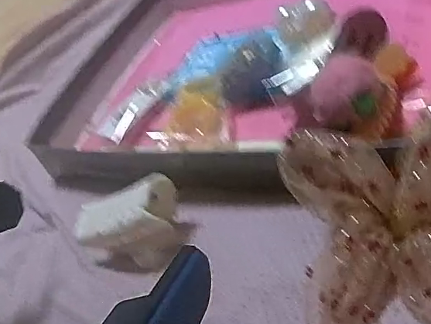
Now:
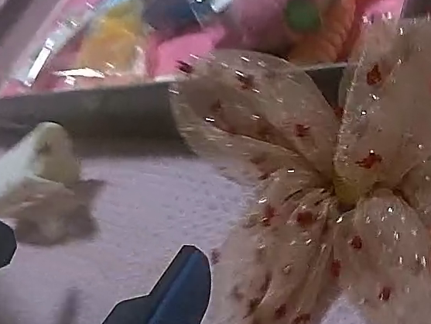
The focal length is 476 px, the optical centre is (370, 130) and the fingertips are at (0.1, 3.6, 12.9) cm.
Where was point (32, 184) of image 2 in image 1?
[145, 225]
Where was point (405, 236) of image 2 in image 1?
out of view
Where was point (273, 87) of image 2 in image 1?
[353, 158]
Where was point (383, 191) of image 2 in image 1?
[425, 226]
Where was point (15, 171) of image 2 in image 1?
[128, 213]
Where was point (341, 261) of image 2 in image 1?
[397, 274]
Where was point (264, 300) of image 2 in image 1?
[342, 302]
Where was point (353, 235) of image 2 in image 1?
[405, 256]
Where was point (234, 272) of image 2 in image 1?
[320, 283]
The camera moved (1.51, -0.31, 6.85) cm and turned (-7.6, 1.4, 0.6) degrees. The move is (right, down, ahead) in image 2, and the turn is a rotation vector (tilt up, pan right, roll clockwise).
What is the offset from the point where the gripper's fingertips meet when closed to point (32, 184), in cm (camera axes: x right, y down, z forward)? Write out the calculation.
Same point in image 1: (145, 225)
Lens distortion: too large to triangulate
Depth ≈ 15.7 cm
Right of the camera ≈ -13.7 cm
Down from the camera ≈ 2.2 cm
Offset = (right, down, depth) − fingertips = (-13.7, 2.2, 15.7) − (0.1, 3.6, 12.9) = (-13.8, -1.4, 2.8) cm
Between the fingers? no
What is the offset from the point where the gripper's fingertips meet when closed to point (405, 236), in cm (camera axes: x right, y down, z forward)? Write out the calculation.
Same point in image 1: out of view, so can't triangulate
Depth ≈ 11.9 cm
Right of the camera = (x − centre x) × depth / focal length = (405 − 370) × 11.9 / 476 = 0.9 cm
Down from the camera = (y − centre y) × depth / focal length = (236 − 130) × 11.9 / 476 = 2.7 cm
Offset = (right, down, depth) − fingertips = (0.9, 2.7, 11.9) − (0.1, 3.6, 12.9) = (0.8, -0.9, -1.0) cm
Between the fingers? maybe
